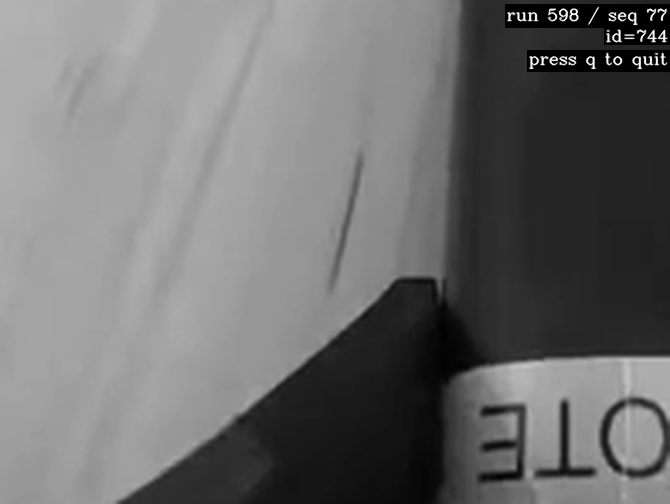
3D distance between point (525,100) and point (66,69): 6.1 cm
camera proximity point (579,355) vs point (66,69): Point (579,355)
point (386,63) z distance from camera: 12.5 cm
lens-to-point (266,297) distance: 11.7 cm
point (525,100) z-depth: 9.4 cm
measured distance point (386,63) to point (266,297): 3.0 cm
